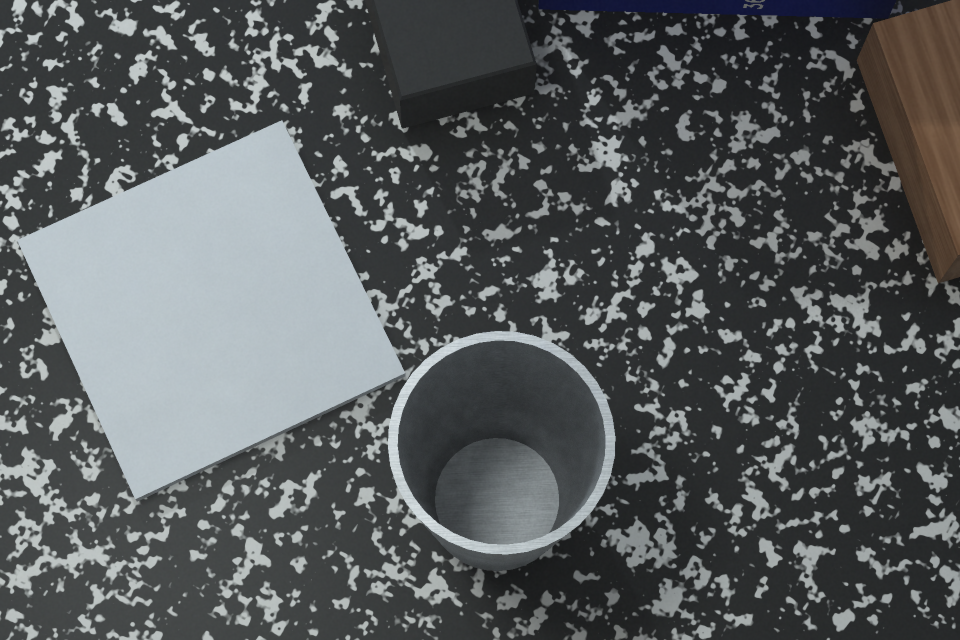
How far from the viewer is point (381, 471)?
88.3 cm

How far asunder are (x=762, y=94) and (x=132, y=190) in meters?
0.228

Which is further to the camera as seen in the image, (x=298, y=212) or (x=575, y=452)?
(x=298, y=212)

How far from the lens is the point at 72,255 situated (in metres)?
0.896

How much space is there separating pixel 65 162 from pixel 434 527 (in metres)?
0.226

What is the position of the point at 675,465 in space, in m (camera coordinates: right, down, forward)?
(0.068, 0.051, 0.884)

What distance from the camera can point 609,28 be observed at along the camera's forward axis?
3.029ft

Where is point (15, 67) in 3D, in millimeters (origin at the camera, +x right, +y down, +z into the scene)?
(-168, -91, 918)

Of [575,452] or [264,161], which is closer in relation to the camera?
[575,452]

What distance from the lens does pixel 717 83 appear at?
3.013 feet

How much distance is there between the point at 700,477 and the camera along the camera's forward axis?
2.898 ft

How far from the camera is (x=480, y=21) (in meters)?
0.888

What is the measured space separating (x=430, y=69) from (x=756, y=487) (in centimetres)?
18.4

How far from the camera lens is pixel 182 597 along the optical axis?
872 millimetres

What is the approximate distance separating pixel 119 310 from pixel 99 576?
0.093 metres

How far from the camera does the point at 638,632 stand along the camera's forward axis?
87.0cm

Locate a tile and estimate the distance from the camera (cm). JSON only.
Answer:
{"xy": [210, 310], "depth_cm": 89.1}
